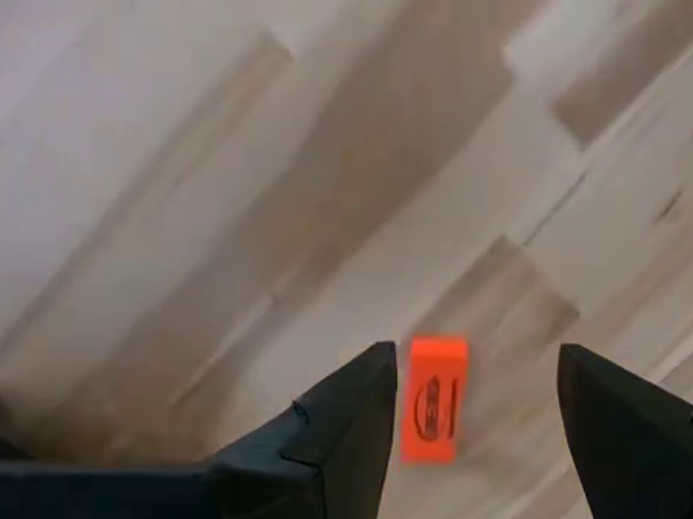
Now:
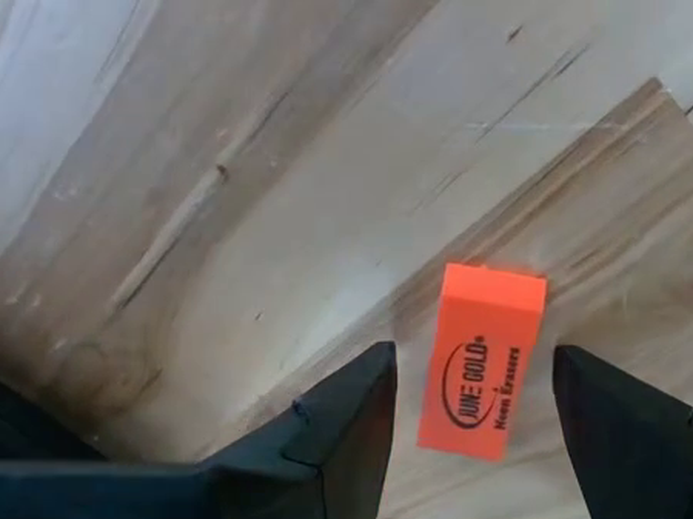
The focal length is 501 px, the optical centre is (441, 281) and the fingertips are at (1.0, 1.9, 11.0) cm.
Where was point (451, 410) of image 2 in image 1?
[421, 428]
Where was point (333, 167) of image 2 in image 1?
[345, 290]
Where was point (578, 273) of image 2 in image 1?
[481, 335]
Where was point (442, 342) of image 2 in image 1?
[413, 383]
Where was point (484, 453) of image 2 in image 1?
[441, 459]
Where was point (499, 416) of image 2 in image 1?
[452, 426]
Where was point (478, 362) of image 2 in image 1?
[434, 394]
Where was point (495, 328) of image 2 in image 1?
[443, 370]
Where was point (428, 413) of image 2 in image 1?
[404, 432]
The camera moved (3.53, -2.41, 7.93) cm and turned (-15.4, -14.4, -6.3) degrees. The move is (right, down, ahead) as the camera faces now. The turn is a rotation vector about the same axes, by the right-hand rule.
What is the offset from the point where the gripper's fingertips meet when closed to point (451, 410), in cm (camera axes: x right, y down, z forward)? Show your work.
In image 1: (421, 428)
Lens distortion: small
With the camera's turn undone = (421, 428) rotated by (15.4, 14.4, 6.3) degrees = (539, 294)
Parallax in y = 294 − 410 = -116 px
Pixels from centre = 294 − 281 = 13 px
Depth = (focal length × move down − pixels from centre × move ahead) ÷ parallax = (501 × (-2.41) − 13 × 7.93) ÷ (-116) = (-1207.41 − 103.09) ÷ (-116) = -1310.5 ÷ (-116) = 11.3 cm
Right of the camera = (x − centre x) × depth ÷ focal length = (451 − 441) × 11.3 ÷ 501 = 0.2 cm
Down from the camera = (y − centre y) × depth ÷ focal length = (410 − 281) × 11.3 ÷ 501 = 2.9 cm
From the fingertips = (right, down, depth) − fingertips = (0.2, 2.9, 11.3) − (1.0, 1.9, 11.0) = (-0.8, 1.0, 0.3) cm
Is that point where the fingertips would close? maybe
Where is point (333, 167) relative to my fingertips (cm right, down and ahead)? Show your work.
In image 1: (345, 290)
Lens distortion: small
With the camera's turn undone = (345, 290) rotated by (15.4, 14.4, 6.3) degrees = (479, 149)
Parallax in x = 479 − 333 = 146 px
Pixels from centre = 479 − 441 = 38 px
Depth = (focal length × move right − pixels from centre × move ahead) ÷ parallax = (501 × 3.53 − 38 × 7.93) ÷ 146 = (1768.53 − 301.34) ÷ 146 = 1467.19 ÷ 146 = 10.0 cm
Right of the camera = (x − centre x) × depth ÷ focal length = (333 − 441) × 10.0 ÷ 501 = -2.2 cm
Down from the camera = (y − centre y) × depth ÷ focal length = (167 − 281) × 10.0 ÷ 501 = -2.3 cm
From the fingertips = (right, down, depth) − fingertips = (-2.2, -2.3, 10.0) − (1.0, 1.9, 11.0) = (-3.2, -4.2, -1.0) cm
Is that point where the fingertips would close? no
